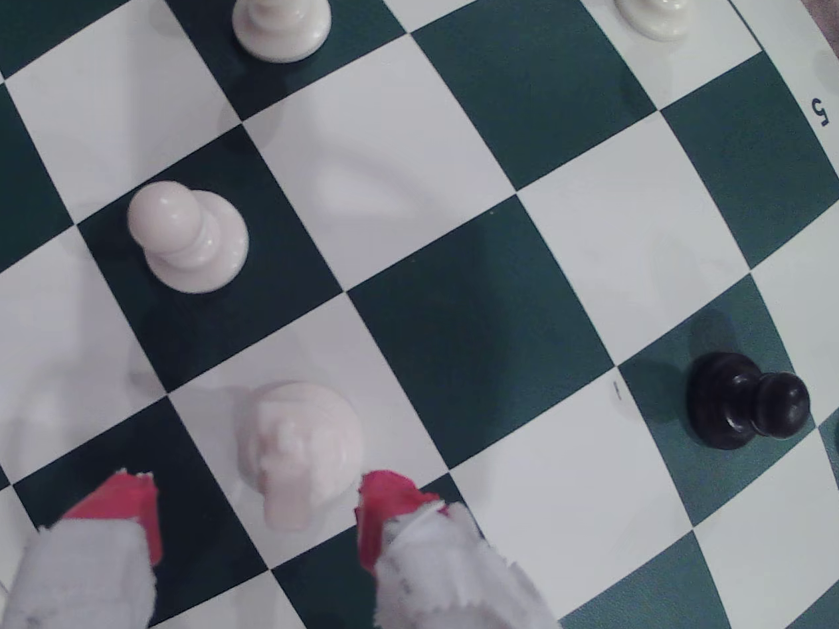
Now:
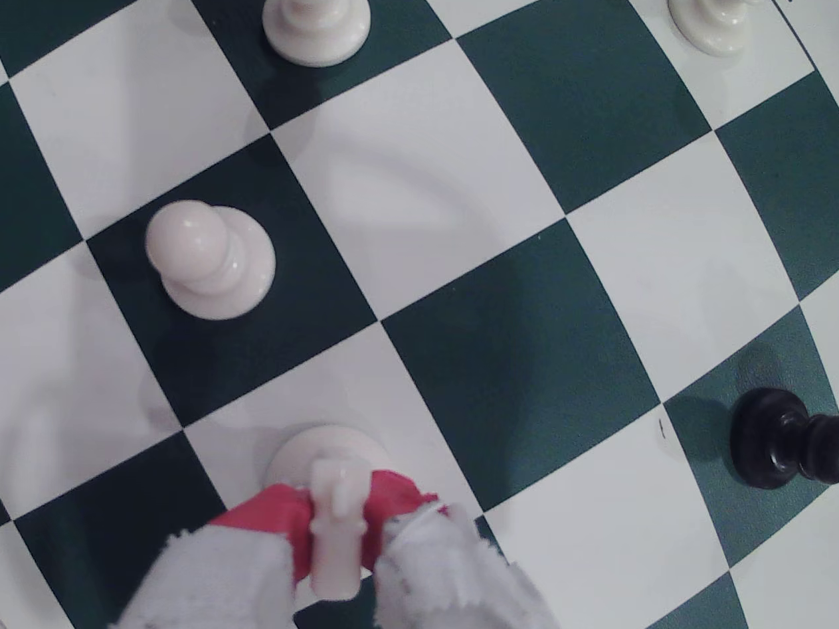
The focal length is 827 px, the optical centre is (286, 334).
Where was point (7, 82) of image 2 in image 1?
[3, 83]
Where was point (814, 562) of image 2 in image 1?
[778, 521]
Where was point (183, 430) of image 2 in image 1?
[167, 395]
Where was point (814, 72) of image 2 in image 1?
[761, 52]
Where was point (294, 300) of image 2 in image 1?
[266, 275]
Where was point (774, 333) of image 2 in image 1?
[726, 300]
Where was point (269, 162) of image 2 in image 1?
[241, 150]
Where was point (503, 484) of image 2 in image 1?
[468, 444]
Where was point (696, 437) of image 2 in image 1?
[652, 399]
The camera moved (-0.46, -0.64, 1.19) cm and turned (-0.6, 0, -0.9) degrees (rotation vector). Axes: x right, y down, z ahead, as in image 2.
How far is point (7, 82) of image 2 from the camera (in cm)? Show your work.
Same point in image 1: (3, 83)
Lens distortion: too large to triangulate
Estimated depth ≈ 13.6 cm
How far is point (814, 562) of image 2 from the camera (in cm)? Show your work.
Same point in image 1: (778, 521)
Lens distortion: too large to triangulate
Estimated depth ≈ 12.0 cm
